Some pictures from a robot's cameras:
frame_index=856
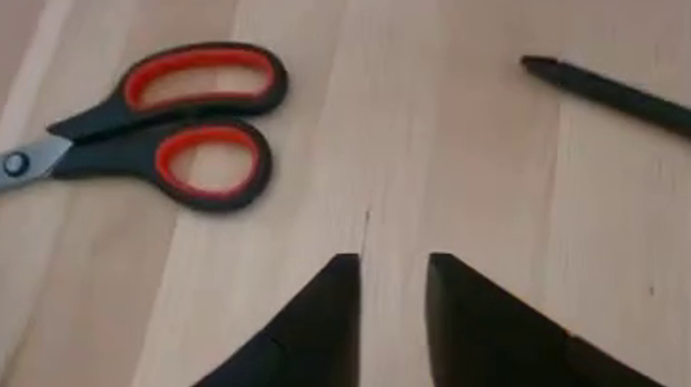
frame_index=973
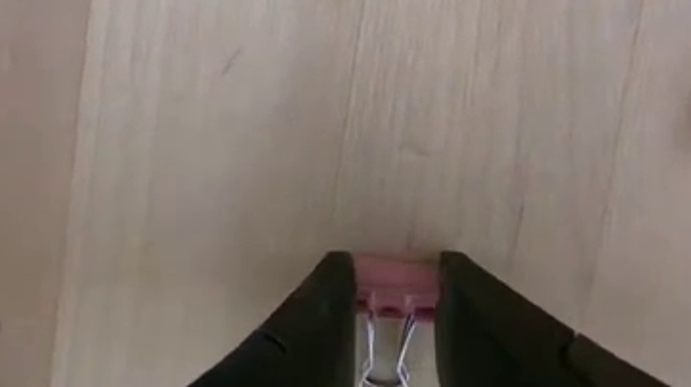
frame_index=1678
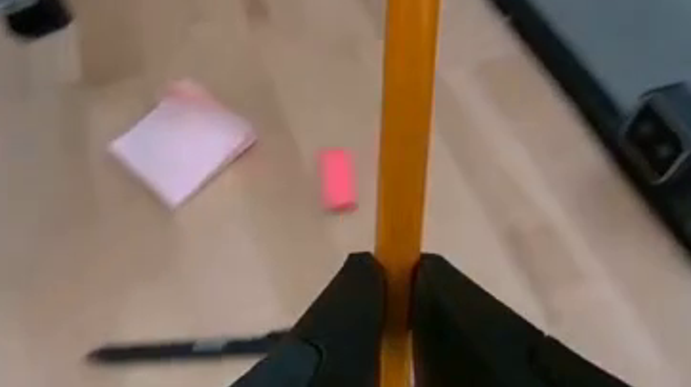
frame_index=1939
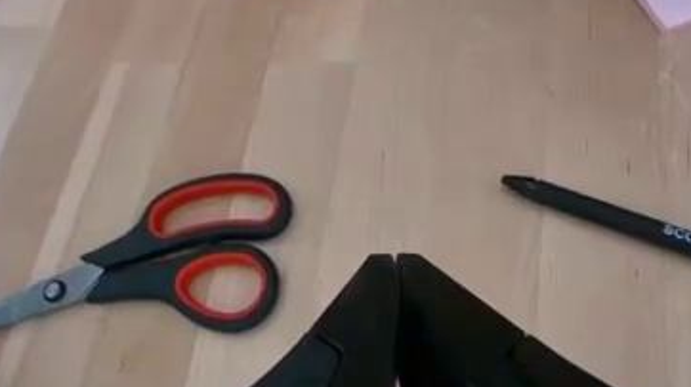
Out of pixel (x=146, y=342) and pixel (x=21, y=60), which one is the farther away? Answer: pixel (x=21, y=60)
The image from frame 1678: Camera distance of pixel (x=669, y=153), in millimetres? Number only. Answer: 368
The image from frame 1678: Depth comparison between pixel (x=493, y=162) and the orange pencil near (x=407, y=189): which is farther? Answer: pixel (x=493, y=162)
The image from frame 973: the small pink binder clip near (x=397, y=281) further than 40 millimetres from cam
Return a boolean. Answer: True
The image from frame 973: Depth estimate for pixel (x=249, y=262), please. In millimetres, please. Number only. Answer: 107
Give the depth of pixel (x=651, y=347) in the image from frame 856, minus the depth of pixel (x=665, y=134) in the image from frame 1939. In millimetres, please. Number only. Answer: -59
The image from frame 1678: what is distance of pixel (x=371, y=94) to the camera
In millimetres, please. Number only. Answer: 456
